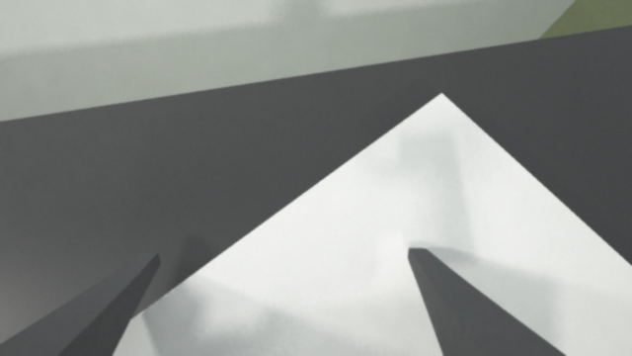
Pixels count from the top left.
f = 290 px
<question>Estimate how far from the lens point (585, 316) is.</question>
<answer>I'd estimate 11.5cm.</answer>
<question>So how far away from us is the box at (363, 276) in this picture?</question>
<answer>Depth: 11.3cm.</answer>
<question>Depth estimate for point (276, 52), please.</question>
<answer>It's about 62.7cm away.</answer>
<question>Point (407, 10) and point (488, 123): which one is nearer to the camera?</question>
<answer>That would be point (488, 123).</answer>
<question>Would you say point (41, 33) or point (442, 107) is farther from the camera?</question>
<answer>It would be point (41, 33).</answer>
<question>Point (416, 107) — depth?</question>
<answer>That's 17.5cm.</answer>
